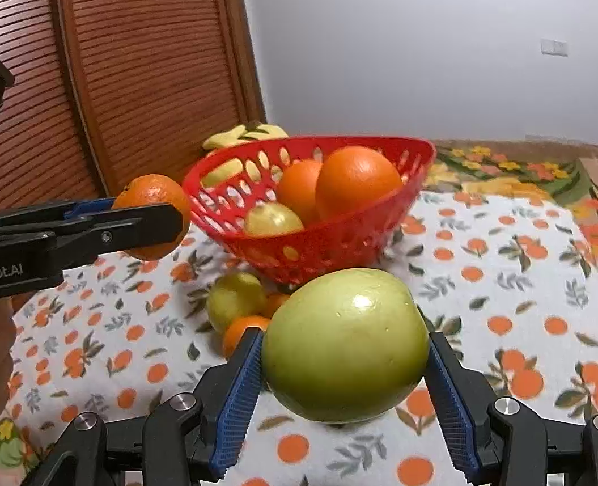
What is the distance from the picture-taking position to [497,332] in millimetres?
230

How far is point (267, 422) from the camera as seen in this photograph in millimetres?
214

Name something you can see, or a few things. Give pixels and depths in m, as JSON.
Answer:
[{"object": "basket", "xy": [353, 232], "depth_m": 0.246}, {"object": "slatted wooden door", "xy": [126, 38], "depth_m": 0.842}, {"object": "green apple", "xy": [345, 342], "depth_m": 0.093}]

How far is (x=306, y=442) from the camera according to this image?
19.6 centimetres

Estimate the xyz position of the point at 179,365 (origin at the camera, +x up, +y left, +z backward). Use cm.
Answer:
(-10.2, 10.3, -27.1)

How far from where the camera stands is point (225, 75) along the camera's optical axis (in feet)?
4.21

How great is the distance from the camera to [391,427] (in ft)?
0.63

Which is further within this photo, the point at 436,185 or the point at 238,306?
the point at 436,185

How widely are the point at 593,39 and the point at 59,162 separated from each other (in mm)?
2534

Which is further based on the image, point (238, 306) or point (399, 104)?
point (399, 104)

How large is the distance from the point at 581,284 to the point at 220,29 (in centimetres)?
143.6

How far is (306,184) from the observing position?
0.35 metres

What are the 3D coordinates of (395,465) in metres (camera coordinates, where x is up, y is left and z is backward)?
(-0.131, -0.052, -0.168)

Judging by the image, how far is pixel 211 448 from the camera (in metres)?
0.07

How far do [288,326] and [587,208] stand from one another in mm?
1085

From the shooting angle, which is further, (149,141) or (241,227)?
(149,141)

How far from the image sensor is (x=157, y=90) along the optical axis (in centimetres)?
100.2

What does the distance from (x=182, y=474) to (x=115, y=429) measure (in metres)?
0.03
